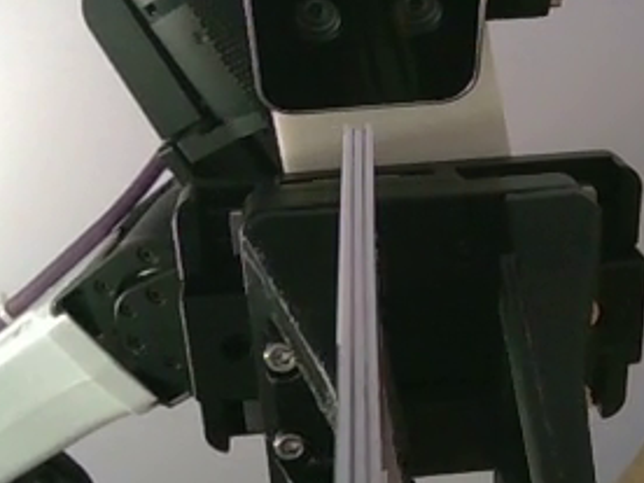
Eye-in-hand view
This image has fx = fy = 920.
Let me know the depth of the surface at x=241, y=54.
24.7 centimeters
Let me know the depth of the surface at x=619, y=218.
20.0 centimeters
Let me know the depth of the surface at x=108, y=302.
31.3 centimeters
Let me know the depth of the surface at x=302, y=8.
16.7 centimeters
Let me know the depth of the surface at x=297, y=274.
16.3 centimeters
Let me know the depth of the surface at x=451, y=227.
17.8 centimeters
